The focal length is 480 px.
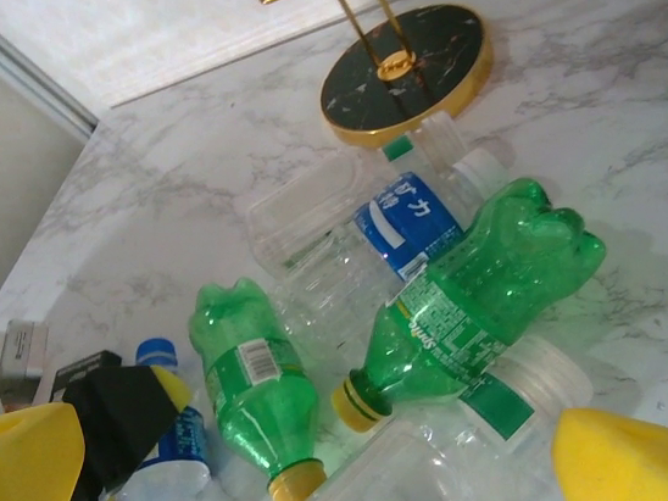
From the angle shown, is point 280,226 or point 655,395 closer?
point 655,395

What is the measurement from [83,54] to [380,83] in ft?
1.709

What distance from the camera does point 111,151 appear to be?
68.4 centimetres

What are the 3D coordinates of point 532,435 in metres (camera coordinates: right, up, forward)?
(0.098, -0.092, 0.241)

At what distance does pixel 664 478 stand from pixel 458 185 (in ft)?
0.750

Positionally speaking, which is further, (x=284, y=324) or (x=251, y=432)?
(x=284, y=324)

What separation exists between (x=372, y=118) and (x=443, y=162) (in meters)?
0.111

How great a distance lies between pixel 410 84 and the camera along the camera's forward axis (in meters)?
0.396

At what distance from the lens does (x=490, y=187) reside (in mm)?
282

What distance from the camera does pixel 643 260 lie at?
25.9 cm

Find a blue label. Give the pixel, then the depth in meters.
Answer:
(410, 216), 0.272 meters

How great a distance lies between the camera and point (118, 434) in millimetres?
249

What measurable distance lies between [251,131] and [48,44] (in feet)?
1.364

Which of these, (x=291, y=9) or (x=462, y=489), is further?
(x=291, y=9)

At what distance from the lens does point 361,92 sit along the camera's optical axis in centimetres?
42.5

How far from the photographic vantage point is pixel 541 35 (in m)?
0.381

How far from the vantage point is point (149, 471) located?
27.4 cm

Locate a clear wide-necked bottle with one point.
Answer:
(447, 450)

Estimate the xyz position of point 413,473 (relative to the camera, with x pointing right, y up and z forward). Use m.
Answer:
(0.043, -0.119, 0.258)
